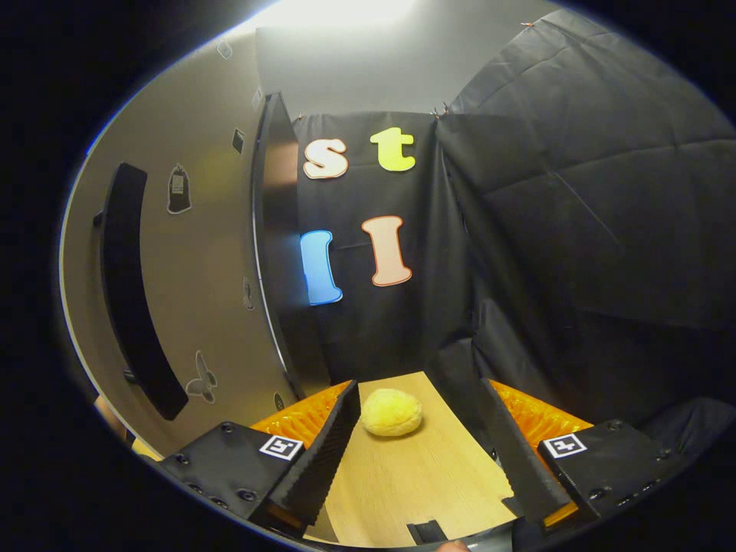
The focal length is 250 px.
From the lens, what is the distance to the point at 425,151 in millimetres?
887

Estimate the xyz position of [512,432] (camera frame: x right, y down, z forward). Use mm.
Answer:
(57, 77, 70)

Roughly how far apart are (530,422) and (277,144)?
57.0 centimetres

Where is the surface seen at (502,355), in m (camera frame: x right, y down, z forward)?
(0.453, 0.316, 0.705)

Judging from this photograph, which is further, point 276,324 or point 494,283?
point 494,283

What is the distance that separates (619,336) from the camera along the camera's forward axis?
0.281 metres

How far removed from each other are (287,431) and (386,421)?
483 mm

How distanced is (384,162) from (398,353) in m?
0.834

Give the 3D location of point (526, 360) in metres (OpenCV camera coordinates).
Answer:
(0.508, 0.323, 0.633)

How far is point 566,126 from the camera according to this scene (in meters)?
0.287

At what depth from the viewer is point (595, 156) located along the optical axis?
9.87 inches

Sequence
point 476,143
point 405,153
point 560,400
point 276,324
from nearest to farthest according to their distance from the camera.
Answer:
point 276,324
point 560,400
point 476,143
point 405,153

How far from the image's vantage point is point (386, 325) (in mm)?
852

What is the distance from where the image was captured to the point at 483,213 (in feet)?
2.319

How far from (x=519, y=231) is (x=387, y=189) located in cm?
51.2

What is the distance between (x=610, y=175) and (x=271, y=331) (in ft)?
2.217

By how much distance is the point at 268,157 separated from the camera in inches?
14.12

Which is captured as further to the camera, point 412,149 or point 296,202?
point 412,149

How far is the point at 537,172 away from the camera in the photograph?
1.361 feet

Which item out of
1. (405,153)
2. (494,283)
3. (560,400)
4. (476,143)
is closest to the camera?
(560,400)

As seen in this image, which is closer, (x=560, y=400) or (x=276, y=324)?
(x=276, y=324)

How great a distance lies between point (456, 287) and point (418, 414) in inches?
21.56

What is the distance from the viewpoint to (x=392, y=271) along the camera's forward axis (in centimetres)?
85.7
